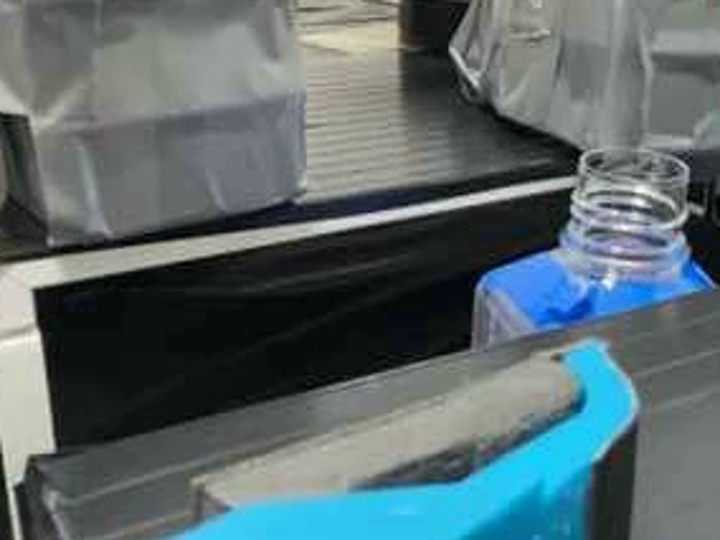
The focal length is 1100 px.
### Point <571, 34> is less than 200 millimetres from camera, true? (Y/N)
N

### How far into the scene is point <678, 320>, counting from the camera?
286 millimetres

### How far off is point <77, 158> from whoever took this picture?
338 millimetres

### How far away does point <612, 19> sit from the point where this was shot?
407 millimetres

